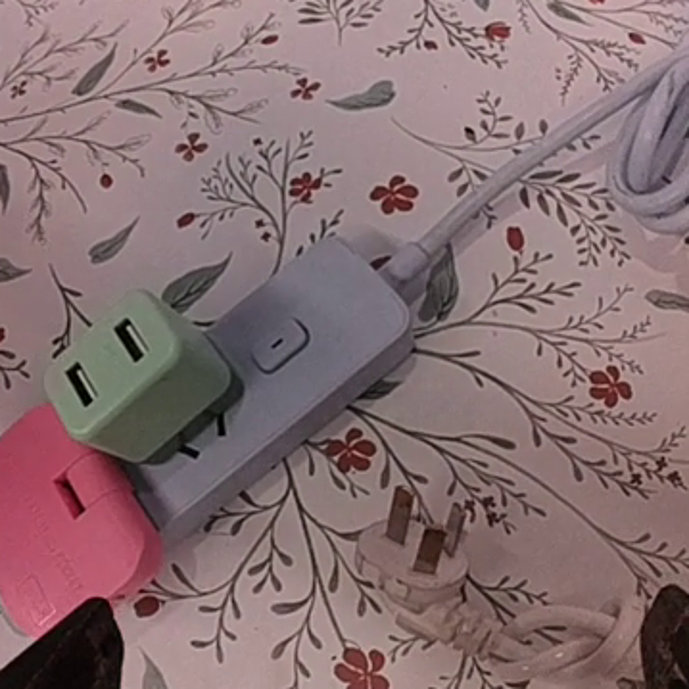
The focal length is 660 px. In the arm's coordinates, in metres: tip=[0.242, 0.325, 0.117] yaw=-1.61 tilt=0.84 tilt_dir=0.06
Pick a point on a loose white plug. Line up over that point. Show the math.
Loose white plug: pixel (417, 557)
Going straight down, the gripper lands at: (414, 604)
Gap right in the picture: about 0.001 m
Gap up in the picture: about 0.014 m
Picture right, in the arm's axes = (cos(yaw), sin(yaw)) = (cos(-1.61), sin(-1.61)) = (-0.039, -0.999)
Picture up, in the arm's axes = (-sin(yaw), cos(yaw)) = (0.999, -0.039)
Move = gap right * picture right + gap up * picture up = 0.001 * (-0.039, -0.999) + 0.014 * (0.999, -0.039) = (0.014, -0.002) m
Target = tip + move = (0.242, 0.325) + (0.014, -0.002) = (0.256, 0.323) m
Distance to move = sqrt(0.014^2 + (-0.002)^2) = 0.014 m
Already lined up (within 0.02 m)? 0.014 < 0.02, so yes
